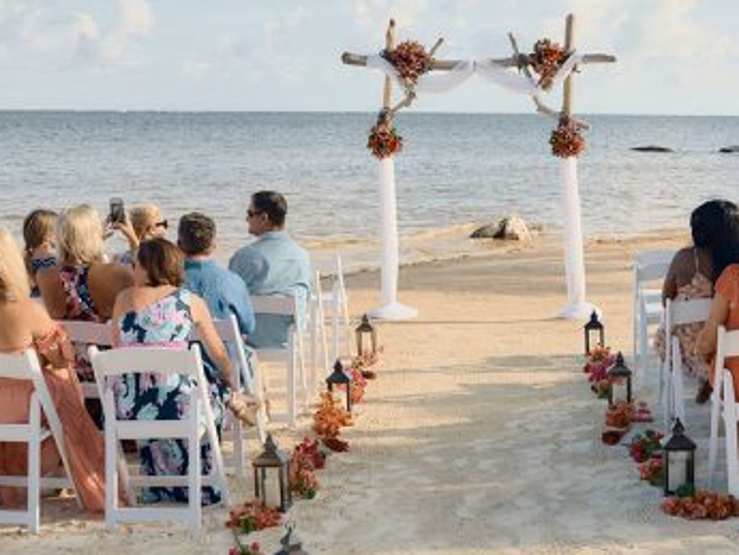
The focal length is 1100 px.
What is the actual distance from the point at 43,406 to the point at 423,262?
14.6m

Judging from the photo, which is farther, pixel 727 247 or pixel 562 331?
pixel 562 331

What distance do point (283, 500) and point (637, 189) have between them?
3681cm

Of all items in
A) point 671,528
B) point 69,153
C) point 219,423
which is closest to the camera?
point 671,528

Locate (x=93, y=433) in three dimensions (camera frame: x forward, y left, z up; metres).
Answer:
(6.36, 1.54, -0.87)

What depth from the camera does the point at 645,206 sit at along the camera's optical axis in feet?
112

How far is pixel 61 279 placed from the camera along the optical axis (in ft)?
22.9

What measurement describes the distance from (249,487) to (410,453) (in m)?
1.14

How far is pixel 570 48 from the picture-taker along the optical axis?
1206 cm

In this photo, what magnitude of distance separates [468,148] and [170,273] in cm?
6984

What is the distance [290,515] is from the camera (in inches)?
240

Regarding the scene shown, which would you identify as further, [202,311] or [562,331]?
[562,331]

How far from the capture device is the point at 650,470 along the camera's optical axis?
6.28m

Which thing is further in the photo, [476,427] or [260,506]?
[476,427]

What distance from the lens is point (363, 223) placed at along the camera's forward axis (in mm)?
28756

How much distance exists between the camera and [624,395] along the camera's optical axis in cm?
788

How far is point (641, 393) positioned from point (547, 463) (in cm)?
205

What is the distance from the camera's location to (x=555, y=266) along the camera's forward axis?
1705cm

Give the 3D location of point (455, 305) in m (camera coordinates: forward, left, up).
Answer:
(13.77, -1.07, -0.35)

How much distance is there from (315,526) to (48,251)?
2.62 m

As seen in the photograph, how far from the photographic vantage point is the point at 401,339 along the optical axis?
37.8 ft

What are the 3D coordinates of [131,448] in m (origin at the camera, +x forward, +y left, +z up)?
(7.41, 1.55, -1.12)

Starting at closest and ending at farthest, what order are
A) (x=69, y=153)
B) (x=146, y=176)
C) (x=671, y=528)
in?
(x=671, y=528), (x=146, y=176), (x=69, y=153)
